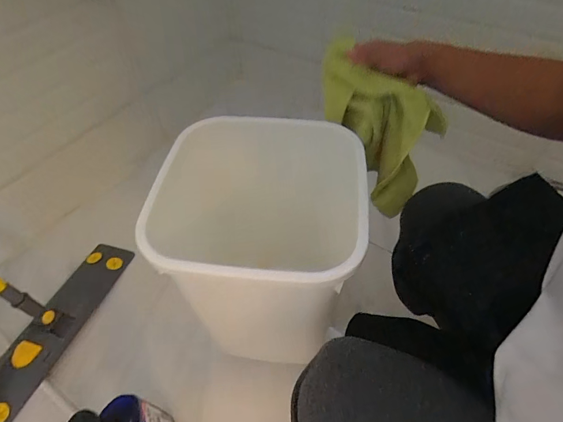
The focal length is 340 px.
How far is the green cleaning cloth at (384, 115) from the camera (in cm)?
46.3
